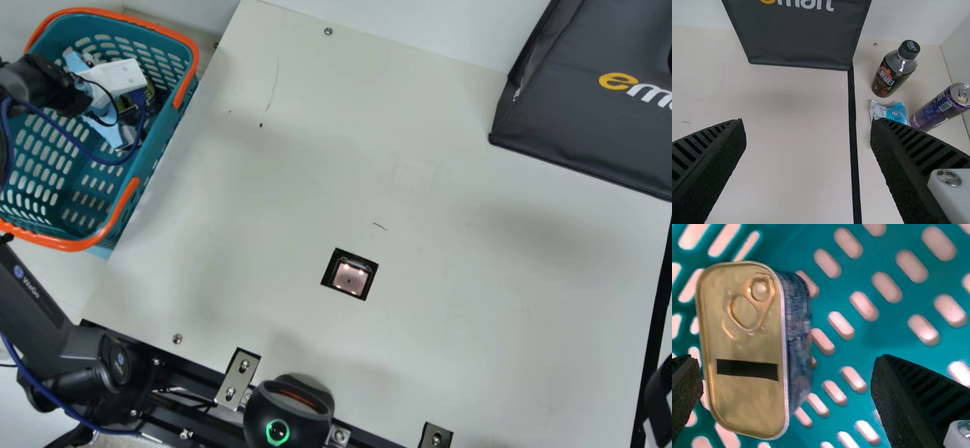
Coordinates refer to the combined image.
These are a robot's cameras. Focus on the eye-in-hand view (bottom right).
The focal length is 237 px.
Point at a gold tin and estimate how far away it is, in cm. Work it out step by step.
Pixel: (746, 401)
Opposite edges: (737, 262), (747, 435)
Span in pixels = √((747 - 737)² + (435 - 262)²) = 173 px
Physical span ≈ 10.1 cm
Distance = focal length × physical span / span in pixels = 237 × 10.1 / 173 = 13.8 cm
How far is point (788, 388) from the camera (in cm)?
13.2
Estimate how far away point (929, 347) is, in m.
0.148
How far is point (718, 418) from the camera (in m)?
0.150
